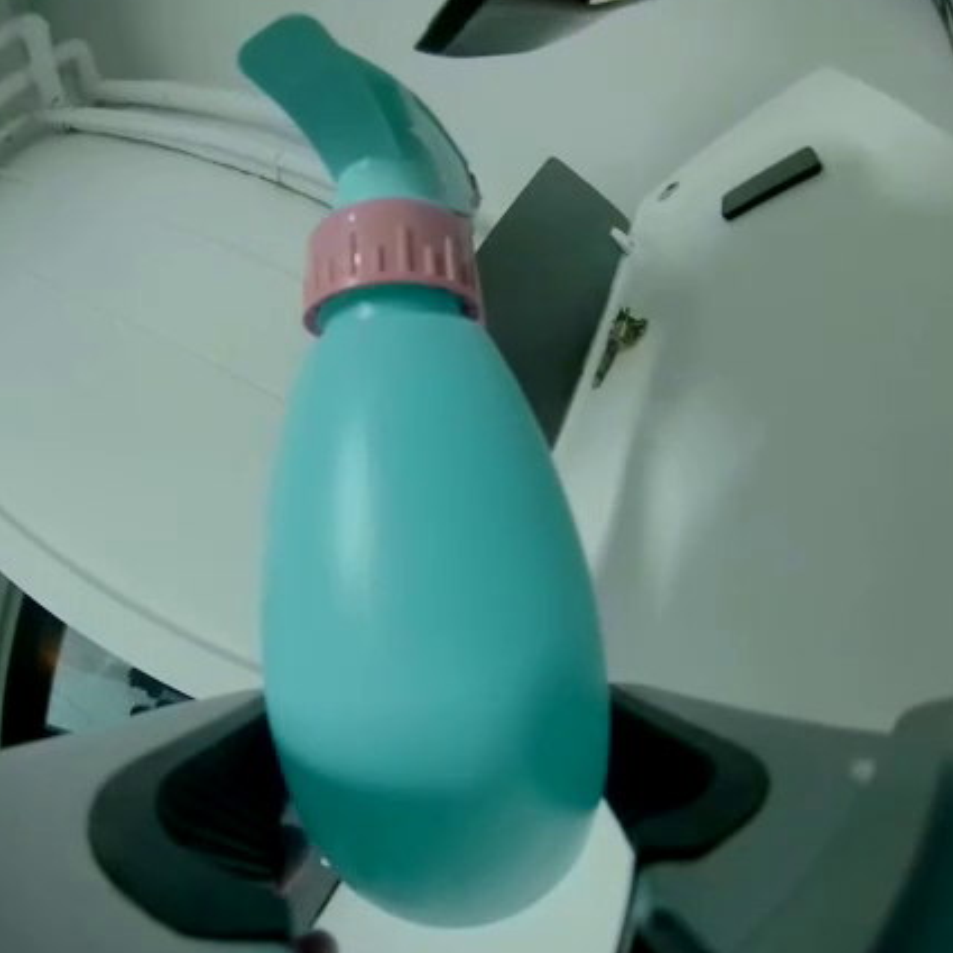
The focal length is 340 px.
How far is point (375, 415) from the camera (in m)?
0.061
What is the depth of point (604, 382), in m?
0.440
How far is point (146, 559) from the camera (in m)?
0.493
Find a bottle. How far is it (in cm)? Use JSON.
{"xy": [436, 680], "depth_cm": 5.7}
